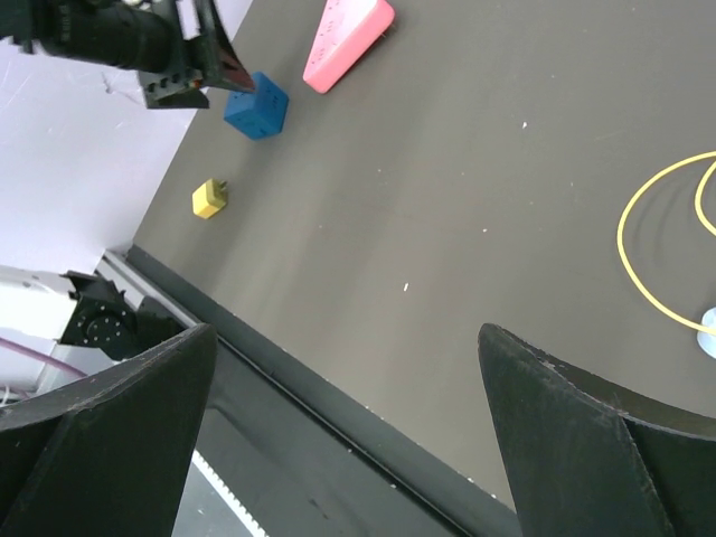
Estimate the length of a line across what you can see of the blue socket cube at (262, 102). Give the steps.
Actual size ≈ 7.8 cm
Endpoints: (239, 130), (277, 87)
Size in pixels = √((277 − 239)² + (130 − 87)²) = 57 px
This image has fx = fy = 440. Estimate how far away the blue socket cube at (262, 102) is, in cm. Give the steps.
Depth = focal length × actual size ÷ size in pixels = 440 × 7.8 ÷ 57 = 60.2 cm
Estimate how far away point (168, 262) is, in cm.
67.2
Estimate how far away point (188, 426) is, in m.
0.12
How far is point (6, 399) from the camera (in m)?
0.73
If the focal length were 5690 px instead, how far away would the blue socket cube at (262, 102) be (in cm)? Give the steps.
Depth = focal length × actual size ÷ size in pixels = 5690 × 7.8 ÷ 57 = 778.6 cm
